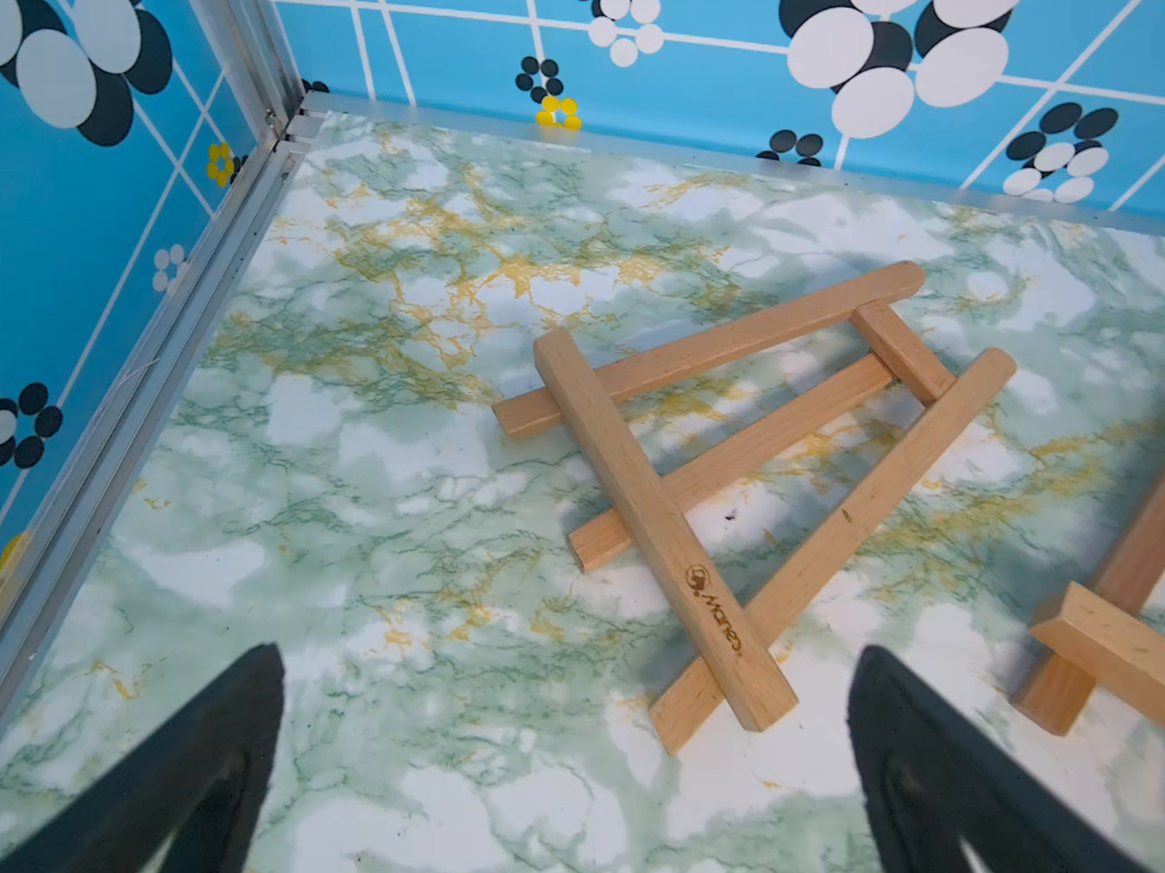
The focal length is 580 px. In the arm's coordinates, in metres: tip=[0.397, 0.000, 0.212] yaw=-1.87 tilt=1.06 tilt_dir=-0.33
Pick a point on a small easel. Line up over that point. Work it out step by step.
Small easel: at (735, 673)
Going straight down, the gripper lands at: (524, 732)
Error right in the picture ≈ 0.086 m
Error up in the picture ≈ 0.018 m
Picture right, in the arm's axes = (cos(yaw), sin(yaw)) = (cos(-1.87), sin(-1.87)) = (-0.295, -0.956)
Picture up, in the arm's axes = (-sin(yaw), cos(yaw)) = (0.956, -0.295)
Move = error right × picture right + error up × picture up = 0.086 × (-0.295, -0.956) + 0.018 × (0.956, -0.295) = (-0.008, -0.088) m
New position = tip + move = (0.397, 0.000) + (-0.008, -0.088) = (0.389, -0.088) m
Distance to move = √((-0.008)² + (-0.088)²) = 0.088 m
Lined up before moving (within 0.02 m)? 0.088 ≥ 0.02, so no
